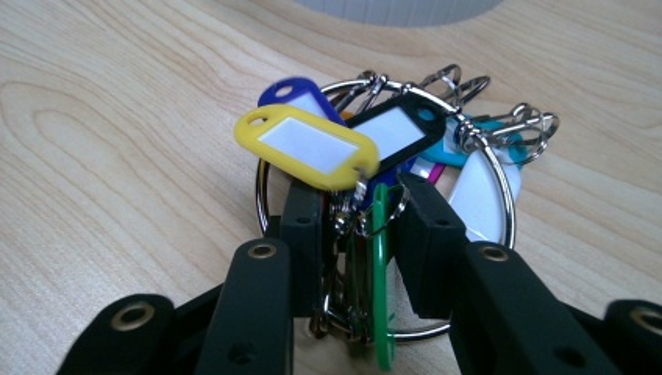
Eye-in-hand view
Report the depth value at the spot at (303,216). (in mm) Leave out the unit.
76

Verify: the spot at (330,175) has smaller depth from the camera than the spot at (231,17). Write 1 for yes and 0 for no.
1

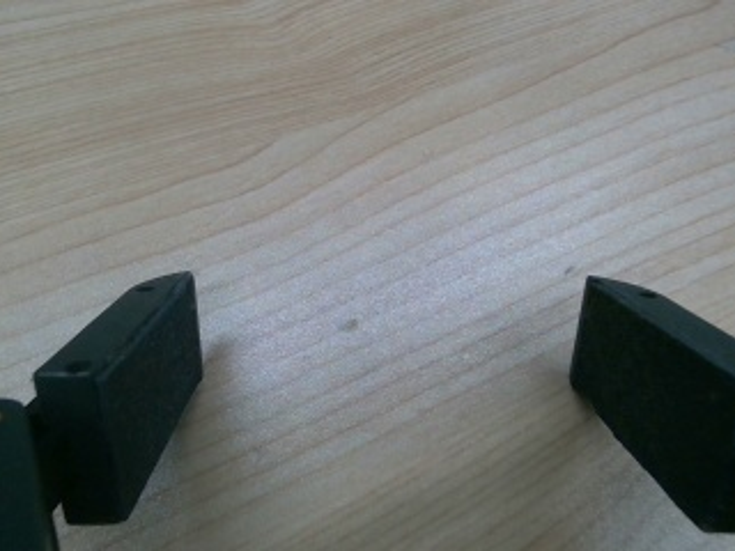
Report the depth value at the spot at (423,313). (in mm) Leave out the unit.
139

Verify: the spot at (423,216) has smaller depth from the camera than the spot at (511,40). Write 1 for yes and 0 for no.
1

